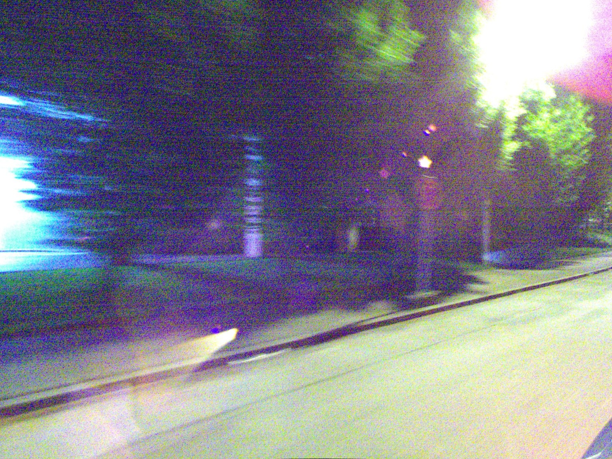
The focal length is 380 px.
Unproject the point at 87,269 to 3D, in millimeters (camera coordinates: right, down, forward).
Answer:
(-5437, 948, 9733)

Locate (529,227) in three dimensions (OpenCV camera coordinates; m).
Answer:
(10.79, -0.10, 17.82)

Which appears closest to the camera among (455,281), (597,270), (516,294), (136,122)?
(136,122)

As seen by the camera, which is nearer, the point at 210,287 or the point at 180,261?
the point at 210,287

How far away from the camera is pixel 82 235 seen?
665cm

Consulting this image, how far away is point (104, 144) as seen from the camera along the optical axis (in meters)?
5.86

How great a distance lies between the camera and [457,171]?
11266mm

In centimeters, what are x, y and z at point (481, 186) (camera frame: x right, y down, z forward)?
(544, -130, 1154)

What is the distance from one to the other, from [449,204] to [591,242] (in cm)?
2199

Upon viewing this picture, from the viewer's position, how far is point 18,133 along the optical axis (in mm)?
6238

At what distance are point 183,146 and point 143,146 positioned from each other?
62cm

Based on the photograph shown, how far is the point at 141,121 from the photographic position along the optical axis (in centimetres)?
561

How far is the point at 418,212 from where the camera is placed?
11.7 m

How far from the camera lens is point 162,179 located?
6187 mm

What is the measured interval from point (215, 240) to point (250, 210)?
8763 millimetres

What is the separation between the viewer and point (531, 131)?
13694 millimetres

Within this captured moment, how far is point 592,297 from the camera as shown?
8423 millimetres

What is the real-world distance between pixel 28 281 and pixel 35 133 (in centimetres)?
407

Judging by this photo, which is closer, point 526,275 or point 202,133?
point 202,133

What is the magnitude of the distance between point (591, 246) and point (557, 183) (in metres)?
12.2

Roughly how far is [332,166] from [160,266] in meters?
5.49

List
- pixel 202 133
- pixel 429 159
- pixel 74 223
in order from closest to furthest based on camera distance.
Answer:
pixel 202 133, pixel 74 223, pixel 429 159

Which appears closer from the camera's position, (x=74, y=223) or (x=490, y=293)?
(x=74, y=223)
